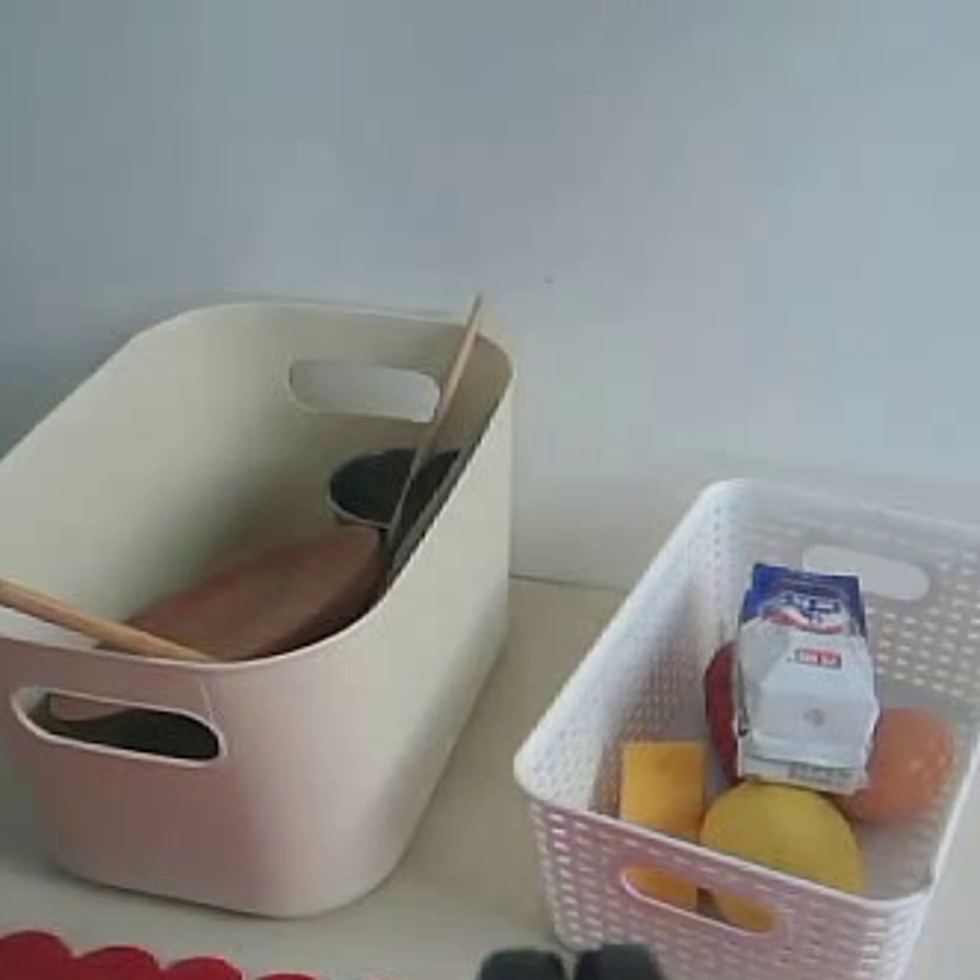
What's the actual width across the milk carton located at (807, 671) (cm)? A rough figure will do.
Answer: ~5 cm
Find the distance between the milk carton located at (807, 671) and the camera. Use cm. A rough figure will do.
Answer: ~53 cm
